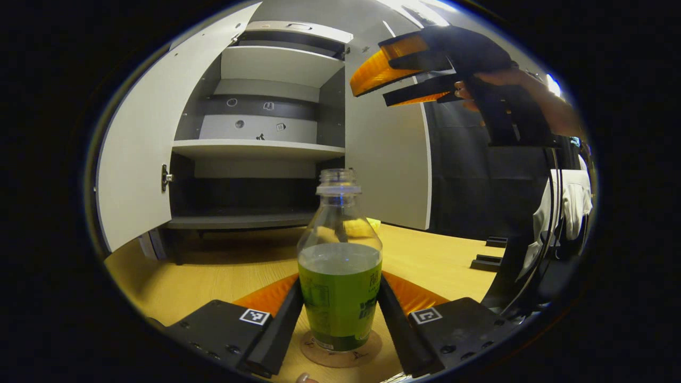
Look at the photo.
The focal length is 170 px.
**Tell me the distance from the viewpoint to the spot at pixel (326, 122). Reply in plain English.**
Somewhere near 642 millimetres.

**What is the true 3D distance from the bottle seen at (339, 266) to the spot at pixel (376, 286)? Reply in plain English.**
It's about 41 millimetres.

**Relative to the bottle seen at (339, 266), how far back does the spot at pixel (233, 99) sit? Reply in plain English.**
Looks like 416 millimetres.

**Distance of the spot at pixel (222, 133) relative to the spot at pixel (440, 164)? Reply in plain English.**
I'd say 1217 millimetres.

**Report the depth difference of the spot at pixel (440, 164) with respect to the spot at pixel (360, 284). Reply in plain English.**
I'd say 869 millimetres.

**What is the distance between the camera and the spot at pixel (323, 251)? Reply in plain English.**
Its depth is about 103 millimetres.

